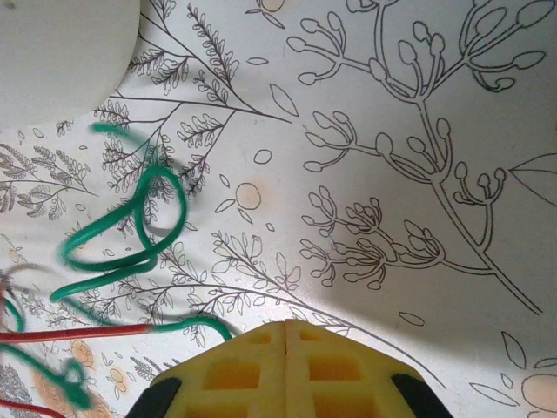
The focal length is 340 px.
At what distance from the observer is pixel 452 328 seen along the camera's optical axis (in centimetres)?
8.9

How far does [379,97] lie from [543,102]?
0.033m

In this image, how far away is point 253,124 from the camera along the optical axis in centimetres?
9.9

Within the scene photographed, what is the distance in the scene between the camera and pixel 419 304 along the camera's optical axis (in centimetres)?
9.1

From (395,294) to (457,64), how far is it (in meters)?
0.059

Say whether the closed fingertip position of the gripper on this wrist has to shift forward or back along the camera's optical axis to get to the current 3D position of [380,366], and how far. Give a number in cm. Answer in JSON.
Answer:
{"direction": "back", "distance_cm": 2.7}

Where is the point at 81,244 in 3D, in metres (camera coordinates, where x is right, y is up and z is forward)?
(-0.091, -0.016, 0.153)

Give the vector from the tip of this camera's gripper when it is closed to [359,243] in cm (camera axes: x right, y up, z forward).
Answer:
(2.0, 2.6, 0.1)

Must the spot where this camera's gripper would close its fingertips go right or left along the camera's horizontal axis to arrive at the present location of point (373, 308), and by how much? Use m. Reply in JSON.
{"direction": "right", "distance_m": 0.025}

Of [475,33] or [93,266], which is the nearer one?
[475,33]

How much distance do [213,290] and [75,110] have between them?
7.6 cm

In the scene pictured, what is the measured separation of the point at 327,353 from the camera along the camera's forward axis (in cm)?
7.2

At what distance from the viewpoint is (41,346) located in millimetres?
199

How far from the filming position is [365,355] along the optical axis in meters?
0.070

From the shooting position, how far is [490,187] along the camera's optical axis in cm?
7.6

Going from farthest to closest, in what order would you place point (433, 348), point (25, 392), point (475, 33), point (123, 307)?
point (25, 392) > point (123, 307) > point (433, 348) > point (475, 33)

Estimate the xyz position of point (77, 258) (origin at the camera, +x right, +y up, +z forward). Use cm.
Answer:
(-9.5, -2.3, 15.8)

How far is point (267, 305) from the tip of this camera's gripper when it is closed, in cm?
2.2

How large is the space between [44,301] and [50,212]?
59 mm

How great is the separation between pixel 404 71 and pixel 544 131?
0.104ft

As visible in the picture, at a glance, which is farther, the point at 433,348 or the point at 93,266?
the point at 93,266

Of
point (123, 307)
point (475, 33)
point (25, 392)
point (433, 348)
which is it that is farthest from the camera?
point (25, 392)

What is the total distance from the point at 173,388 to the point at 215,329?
0.068m

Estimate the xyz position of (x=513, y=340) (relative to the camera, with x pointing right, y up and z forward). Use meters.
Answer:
(0.057, -0.033, 0.083)

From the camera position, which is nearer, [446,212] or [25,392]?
[446,212]

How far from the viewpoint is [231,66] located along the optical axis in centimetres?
9.7

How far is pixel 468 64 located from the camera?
72 mm
